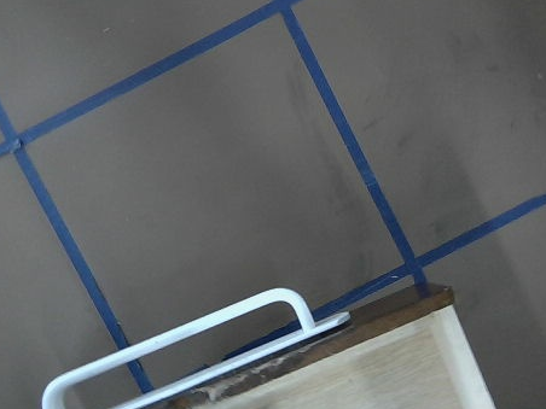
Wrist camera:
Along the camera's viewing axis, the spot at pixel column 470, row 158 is 451 mm out.
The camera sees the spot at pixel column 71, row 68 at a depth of 457 mm.
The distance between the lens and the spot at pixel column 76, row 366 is 468 mm.
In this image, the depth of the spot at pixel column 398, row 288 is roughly 457 mm.
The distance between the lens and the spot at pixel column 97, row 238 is 462 mm.
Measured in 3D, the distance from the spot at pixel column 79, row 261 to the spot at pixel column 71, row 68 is 155 mm.
